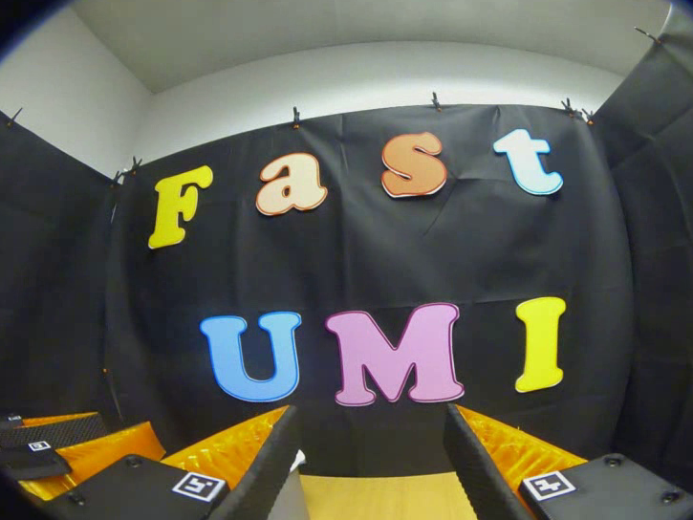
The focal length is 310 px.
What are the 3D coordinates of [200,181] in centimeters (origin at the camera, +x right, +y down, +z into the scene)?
(-48.7, -30.1, 90.3)

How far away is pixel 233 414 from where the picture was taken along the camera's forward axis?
74.3 centimetres

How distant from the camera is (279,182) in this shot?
35.27 inches

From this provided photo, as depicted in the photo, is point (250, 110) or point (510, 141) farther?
point (250, 110)

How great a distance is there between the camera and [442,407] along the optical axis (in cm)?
71.6

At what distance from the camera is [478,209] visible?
78.9cm

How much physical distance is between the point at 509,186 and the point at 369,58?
107.8cm

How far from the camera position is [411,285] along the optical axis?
2.553 ft

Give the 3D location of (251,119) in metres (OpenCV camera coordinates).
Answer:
(-0.411, -0.680, 1.136)

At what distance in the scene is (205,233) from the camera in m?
0.872

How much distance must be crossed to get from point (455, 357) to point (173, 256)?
91.0 cm

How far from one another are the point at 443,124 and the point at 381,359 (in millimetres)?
841

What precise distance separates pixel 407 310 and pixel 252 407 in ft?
1.772

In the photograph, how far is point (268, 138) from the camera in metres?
0.958

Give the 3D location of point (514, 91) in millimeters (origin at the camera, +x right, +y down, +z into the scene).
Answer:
(736, -888, 1027)

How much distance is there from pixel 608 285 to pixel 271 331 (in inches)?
39.16

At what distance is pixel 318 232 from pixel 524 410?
83.9cm

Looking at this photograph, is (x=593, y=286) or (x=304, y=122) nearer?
(x=593, y=286)

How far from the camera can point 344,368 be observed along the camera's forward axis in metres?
0.775

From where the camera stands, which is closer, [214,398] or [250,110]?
[214,398]

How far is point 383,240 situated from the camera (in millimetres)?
806
